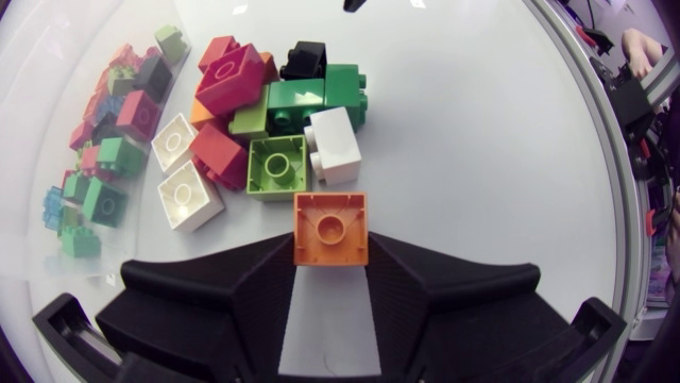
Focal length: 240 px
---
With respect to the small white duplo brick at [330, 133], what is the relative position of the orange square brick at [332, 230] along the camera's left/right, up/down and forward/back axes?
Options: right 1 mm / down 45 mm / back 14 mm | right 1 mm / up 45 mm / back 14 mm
right 1 mm / down 45 mm / back 14 mm
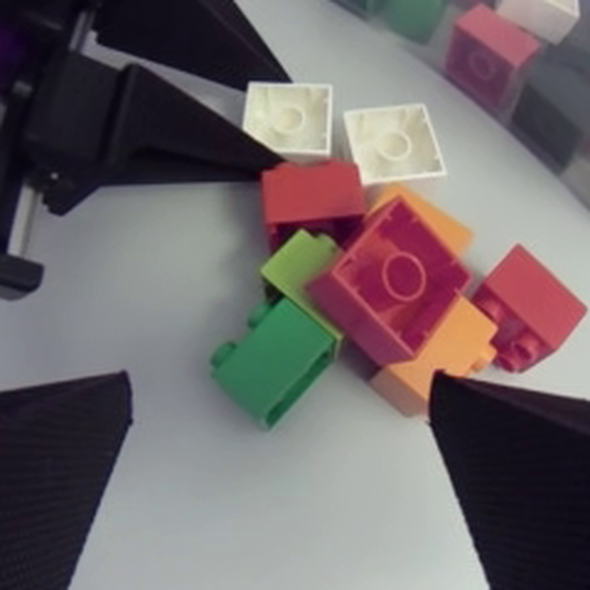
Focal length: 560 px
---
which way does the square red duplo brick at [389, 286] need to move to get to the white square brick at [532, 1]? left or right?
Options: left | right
right
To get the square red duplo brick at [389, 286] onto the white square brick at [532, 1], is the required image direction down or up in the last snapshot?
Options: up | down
up
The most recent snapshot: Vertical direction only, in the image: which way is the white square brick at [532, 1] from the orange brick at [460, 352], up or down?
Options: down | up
up
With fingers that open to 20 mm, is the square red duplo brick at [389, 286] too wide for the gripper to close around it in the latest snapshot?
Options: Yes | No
Yes
